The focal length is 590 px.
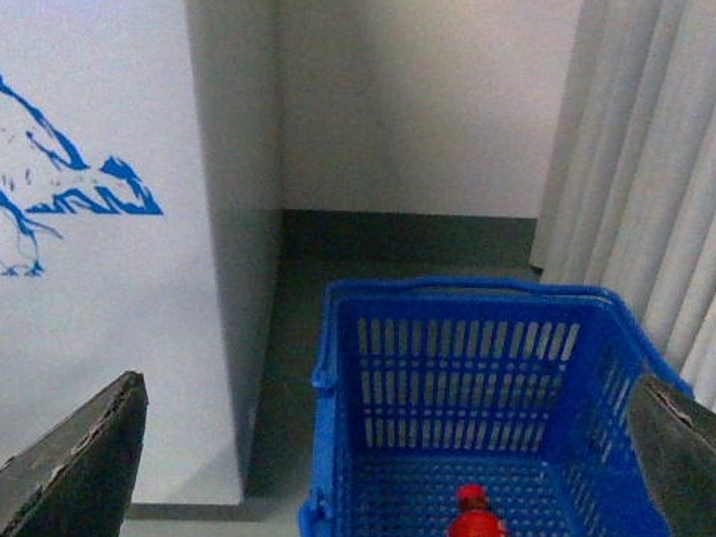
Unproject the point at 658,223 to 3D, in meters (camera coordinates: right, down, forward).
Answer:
(0.326, -0.049, 0.650)

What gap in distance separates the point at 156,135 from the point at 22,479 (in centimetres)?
36.7

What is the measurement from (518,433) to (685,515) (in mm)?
687

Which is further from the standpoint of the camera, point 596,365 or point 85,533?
point 596,365

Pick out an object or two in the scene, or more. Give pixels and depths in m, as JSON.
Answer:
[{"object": "blue basket", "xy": [482, 347], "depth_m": 0.699}]

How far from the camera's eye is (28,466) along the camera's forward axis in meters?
0.074

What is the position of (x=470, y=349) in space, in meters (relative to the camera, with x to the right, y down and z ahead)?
(0.132, 0.095, 0.703)

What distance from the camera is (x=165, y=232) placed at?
44.5cm

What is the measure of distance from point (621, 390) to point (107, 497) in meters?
0.559

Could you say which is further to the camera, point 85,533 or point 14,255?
point 14,255

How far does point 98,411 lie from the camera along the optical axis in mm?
85

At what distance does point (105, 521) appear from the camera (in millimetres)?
83

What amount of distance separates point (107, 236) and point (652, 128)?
55.6 centimetres

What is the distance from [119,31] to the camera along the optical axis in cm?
36.6

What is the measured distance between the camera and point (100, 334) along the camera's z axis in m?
0.488

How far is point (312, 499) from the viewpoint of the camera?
0.411 metres

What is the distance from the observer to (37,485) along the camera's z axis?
7.0 cm

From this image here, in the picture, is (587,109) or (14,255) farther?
(587,109)
